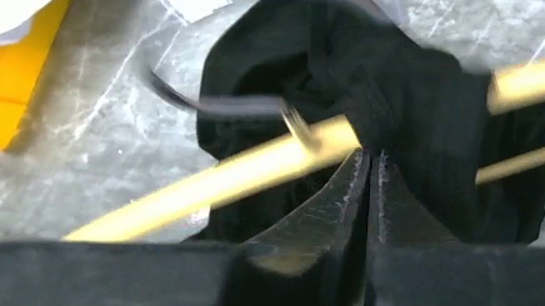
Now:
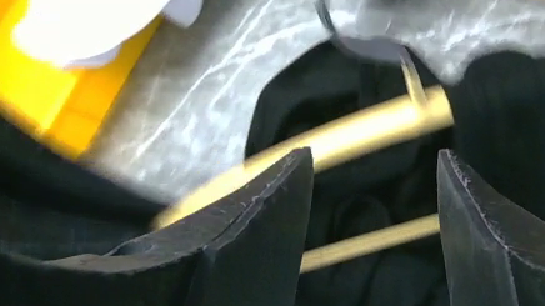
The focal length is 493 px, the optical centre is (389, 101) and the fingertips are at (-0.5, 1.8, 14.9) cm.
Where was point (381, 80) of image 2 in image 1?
[333, 37]
